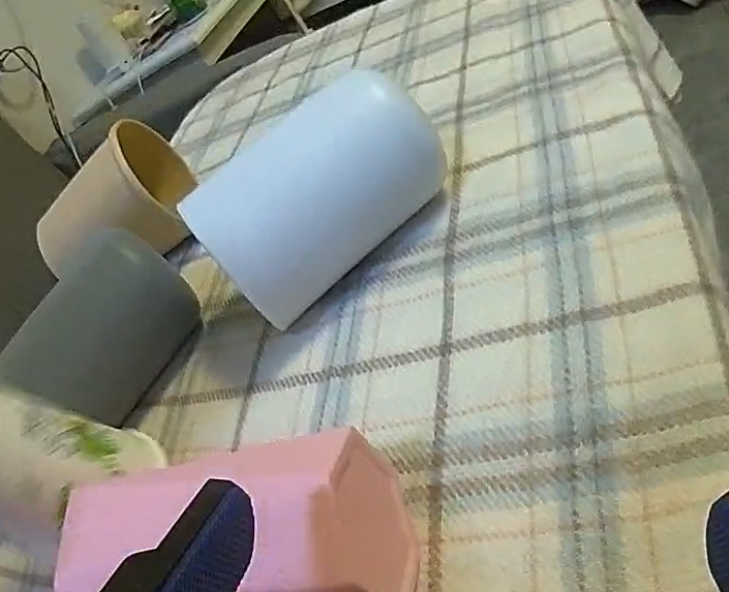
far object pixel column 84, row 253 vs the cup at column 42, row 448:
pixel column 84, row 253
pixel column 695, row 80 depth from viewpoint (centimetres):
102.9
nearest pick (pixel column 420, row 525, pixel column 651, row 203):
pixel column 420, row 525
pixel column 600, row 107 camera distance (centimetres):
26.7
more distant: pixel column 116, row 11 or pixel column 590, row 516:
pixel column 116, row 11
